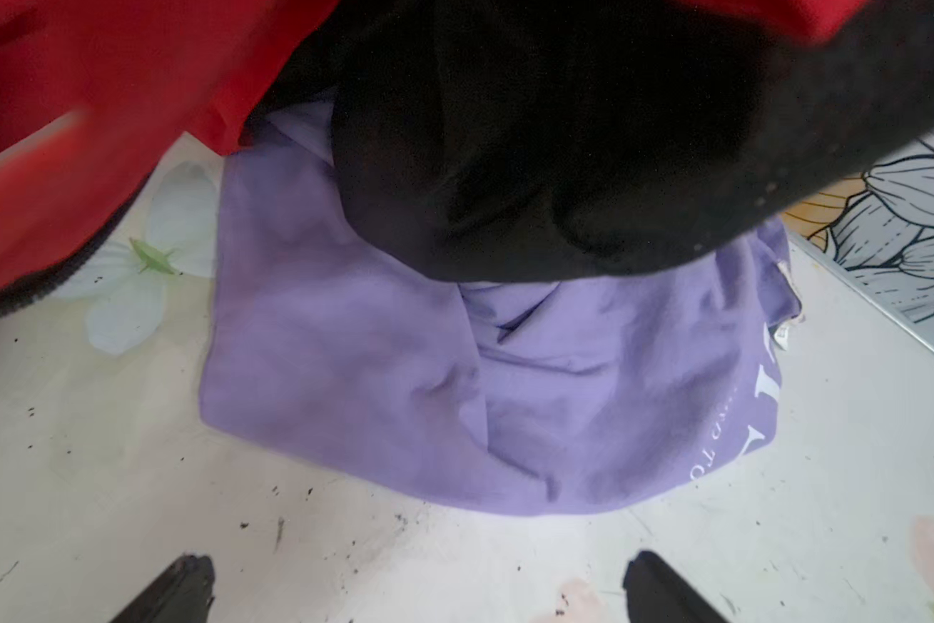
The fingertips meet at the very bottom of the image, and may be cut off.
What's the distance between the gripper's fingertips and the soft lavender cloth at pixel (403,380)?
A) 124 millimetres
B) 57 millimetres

A

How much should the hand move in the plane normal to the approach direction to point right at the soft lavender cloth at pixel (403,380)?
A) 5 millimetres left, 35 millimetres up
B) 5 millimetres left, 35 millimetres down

B

